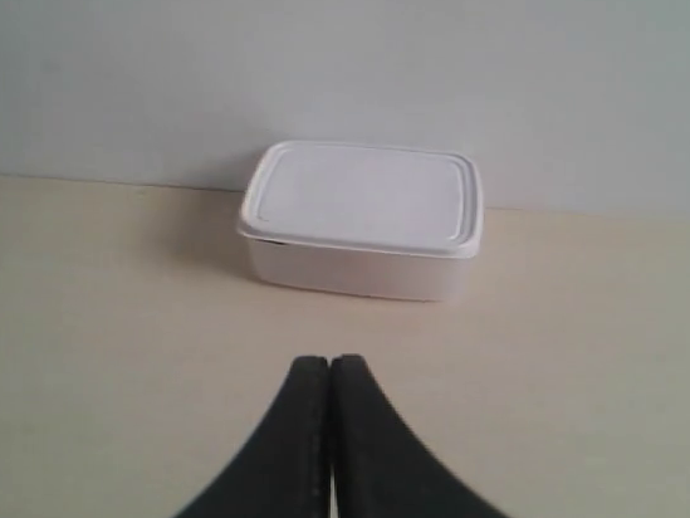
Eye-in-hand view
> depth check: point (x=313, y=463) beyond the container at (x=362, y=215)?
No.
